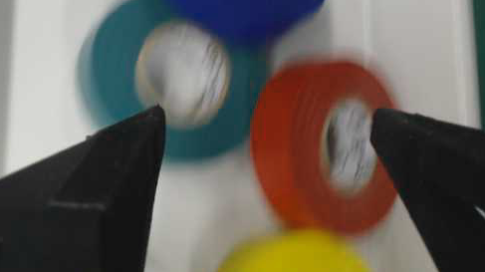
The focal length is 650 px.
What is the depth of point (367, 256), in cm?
28.0
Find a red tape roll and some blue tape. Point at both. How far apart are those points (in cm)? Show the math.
Red tape roll: at (322, 174), depth ~ 24.0 cm
Blue tape: at (109, 55), depth ~ 22.8 cm
Offset across the image ~ 8.9 cm
Depth offset = 24.0 - 22.8 = 1.2 cm
Straight-line distance = sqrt(offset across the image**2 + depth offset**2) = sqrt(8.9**2 + 1.2**2) = 9.0 cm
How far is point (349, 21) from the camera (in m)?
0.297
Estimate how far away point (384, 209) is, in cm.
26.0
